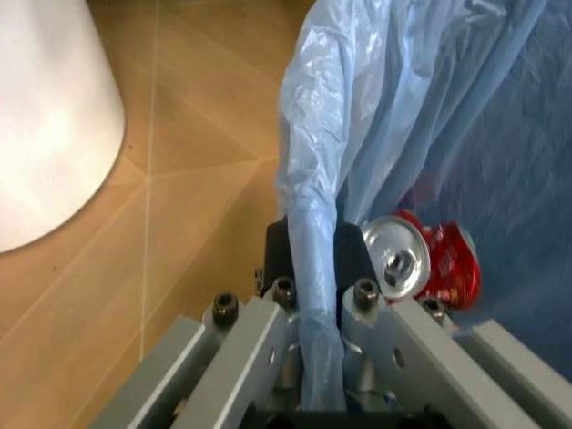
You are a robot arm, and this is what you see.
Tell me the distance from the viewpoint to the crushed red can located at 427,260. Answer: 208 mm
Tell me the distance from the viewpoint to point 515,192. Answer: 197 mm
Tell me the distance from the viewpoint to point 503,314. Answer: 215 mm
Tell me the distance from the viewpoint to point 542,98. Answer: 171 mm
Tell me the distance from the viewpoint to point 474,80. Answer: 180 mm
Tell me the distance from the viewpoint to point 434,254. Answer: 220 mm
